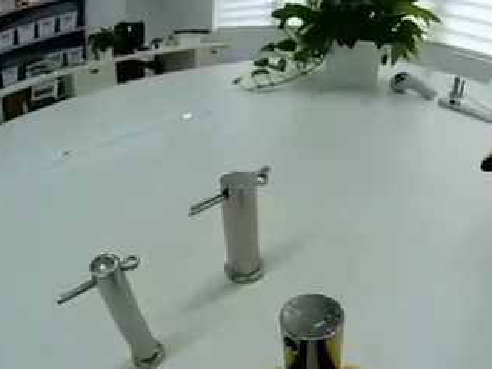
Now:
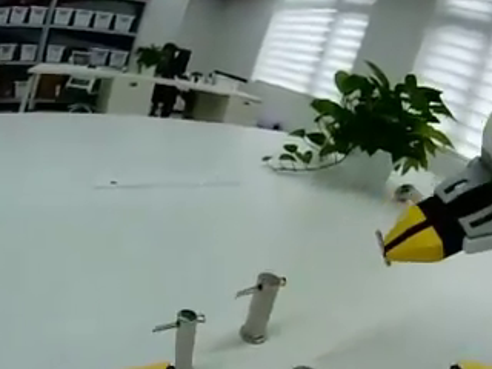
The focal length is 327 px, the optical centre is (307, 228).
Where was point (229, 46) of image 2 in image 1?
[182, 5]
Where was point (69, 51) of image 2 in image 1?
[24, 68]
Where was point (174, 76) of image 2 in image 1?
[133, 50]
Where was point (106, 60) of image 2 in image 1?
[64, 62]
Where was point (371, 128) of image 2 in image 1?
[343, 21]
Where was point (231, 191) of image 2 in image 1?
[202, 120]
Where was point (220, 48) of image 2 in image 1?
[173, 10]
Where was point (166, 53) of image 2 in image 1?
[119, 31]
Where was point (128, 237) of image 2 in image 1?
[81, 201]
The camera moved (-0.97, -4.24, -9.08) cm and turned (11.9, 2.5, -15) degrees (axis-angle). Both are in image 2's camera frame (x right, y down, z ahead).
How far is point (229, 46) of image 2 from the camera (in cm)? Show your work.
Match in image 1: (182, 5)
Lens distortion: too large to triangulate
Depth by eye ≈ 435.5 cm
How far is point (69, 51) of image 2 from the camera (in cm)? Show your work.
Match in image 1: (24, 68)
Lens distortion: too large to triangulate
Depth by eye ≈ 317.7 cm
